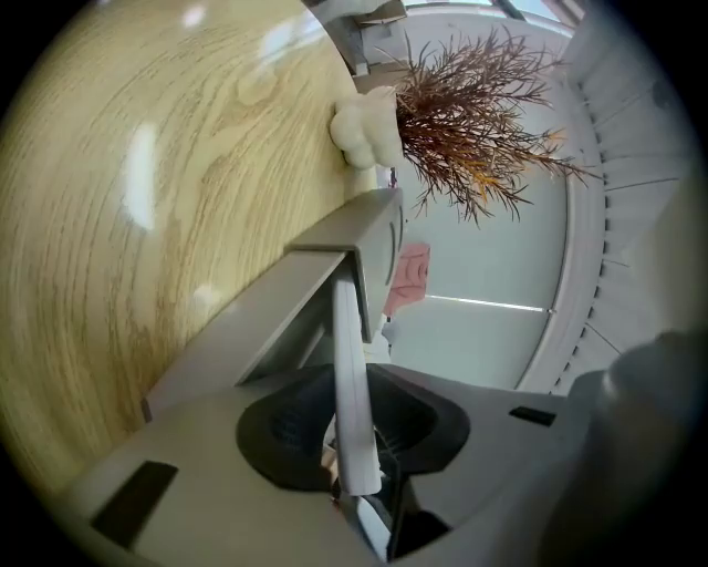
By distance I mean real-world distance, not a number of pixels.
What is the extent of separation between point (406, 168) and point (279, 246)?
203.8 centimetres

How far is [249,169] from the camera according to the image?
8.8cm

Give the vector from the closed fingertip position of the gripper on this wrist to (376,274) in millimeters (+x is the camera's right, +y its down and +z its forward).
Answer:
(18, -63, 53)

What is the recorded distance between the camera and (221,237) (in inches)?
3.22

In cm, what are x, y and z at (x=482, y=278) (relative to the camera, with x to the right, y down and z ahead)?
(147.6, -5.4, 158.0)

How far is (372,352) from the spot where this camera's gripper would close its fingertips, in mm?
2031

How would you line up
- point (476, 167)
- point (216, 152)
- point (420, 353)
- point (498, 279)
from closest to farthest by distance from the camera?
point (216, 152) < point (476, 167) < point (498, 279) < point (420, 353)

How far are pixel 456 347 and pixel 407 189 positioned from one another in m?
2.020

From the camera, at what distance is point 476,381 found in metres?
1.848

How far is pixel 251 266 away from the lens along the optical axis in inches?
4.11

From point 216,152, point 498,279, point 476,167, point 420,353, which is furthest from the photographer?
point 420,353

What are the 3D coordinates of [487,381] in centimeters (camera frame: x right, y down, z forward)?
(194.1, 139.7, 177.4)

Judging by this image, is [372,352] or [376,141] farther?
[372,352]

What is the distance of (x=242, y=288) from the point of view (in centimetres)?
10.0

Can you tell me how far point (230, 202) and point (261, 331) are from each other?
7.9 centimetres

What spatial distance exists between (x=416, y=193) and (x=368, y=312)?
1930 millimetres

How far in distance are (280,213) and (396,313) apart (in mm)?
2149

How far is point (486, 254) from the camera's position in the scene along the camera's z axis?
149.9 centimetres

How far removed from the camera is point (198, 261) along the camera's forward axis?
0.233ft

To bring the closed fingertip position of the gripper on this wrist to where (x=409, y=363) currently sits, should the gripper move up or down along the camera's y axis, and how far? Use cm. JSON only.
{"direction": "down", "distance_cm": 111.0}

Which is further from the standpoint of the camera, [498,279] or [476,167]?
[498,279]

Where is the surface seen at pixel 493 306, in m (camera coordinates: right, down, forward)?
(1.665, 0.266, 1.583)

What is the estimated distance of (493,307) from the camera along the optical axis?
158.6 centimetres

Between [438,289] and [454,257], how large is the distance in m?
0.413

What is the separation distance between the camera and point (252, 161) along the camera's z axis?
3.47 inches

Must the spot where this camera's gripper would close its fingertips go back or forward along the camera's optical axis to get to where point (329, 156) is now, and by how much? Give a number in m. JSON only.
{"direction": "forward", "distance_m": 0.055}

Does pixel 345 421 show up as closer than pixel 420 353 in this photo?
Yes
